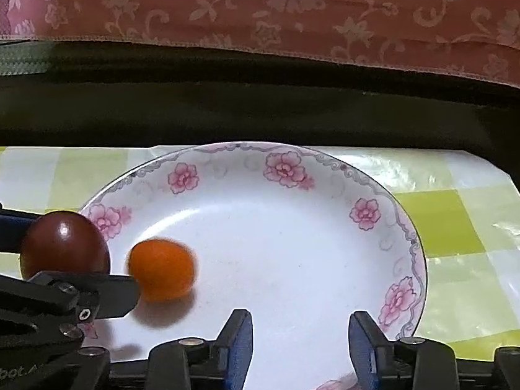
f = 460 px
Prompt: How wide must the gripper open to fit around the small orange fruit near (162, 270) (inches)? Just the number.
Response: 1.3

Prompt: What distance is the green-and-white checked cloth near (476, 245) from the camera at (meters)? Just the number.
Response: 0.264

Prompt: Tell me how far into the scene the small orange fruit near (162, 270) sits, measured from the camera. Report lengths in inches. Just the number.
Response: 8.1

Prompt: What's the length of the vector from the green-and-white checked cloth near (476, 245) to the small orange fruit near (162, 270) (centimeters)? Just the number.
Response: 18.0

